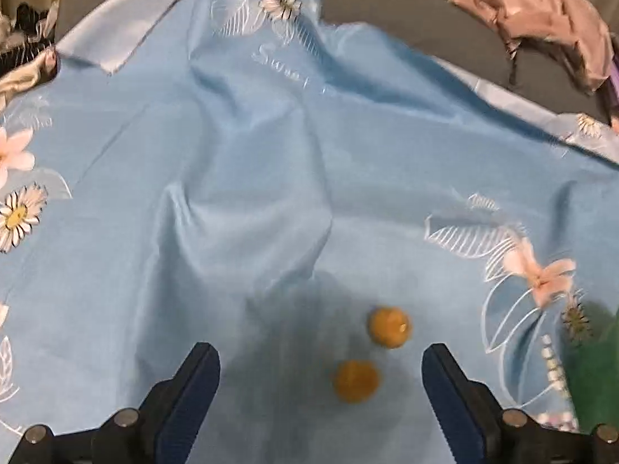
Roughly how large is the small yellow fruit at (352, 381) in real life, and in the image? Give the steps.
Real size: about 2.8 cm
Edges: (333, 381), (380, 381)
Size in the image = 380 - 333 = 47 px
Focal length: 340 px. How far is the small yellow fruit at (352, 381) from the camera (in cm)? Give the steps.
Distance from the camera = focal length * real size / size in the image = 340 * 2.8 / 47 = 20.3 cm
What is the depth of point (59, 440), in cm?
6.0
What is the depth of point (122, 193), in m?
0.242
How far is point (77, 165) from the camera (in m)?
0.246
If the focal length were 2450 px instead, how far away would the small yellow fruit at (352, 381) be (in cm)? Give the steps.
Distance from the camera = focal length * real size / size in the image = 2450 * 2.8 / 47 = 146.0 cm
